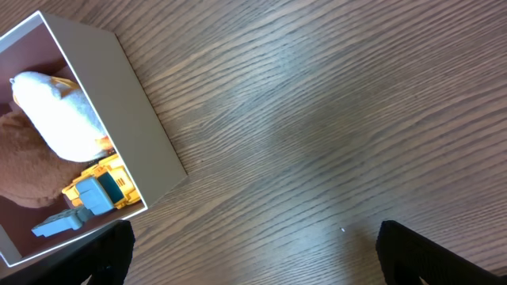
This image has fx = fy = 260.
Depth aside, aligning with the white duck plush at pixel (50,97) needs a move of 20 cm to the left and 1 cm up.
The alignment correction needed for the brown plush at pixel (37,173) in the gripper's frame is 23 cm to the left and 7 cm down.
